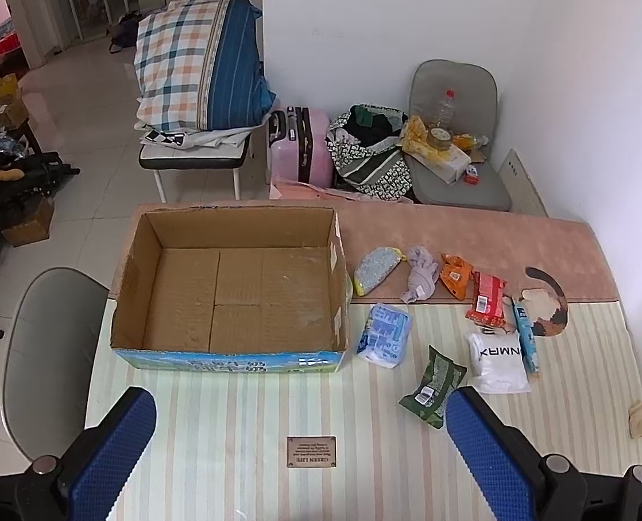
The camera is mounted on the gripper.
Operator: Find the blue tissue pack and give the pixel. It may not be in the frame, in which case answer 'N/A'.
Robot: 384,335
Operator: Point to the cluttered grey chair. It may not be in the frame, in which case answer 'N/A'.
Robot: 459,148
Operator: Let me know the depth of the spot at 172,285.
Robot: Approx. 0.595 m
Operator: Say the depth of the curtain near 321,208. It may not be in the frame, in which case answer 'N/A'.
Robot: N/A
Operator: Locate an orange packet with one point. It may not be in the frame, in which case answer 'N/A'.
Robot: 456,276
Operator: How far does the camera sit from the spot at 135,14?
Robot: Approx. 2.824 m
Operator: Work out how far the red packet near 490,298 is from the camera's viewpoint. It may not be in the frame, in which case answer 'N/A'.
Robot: Approx. 0.609 m
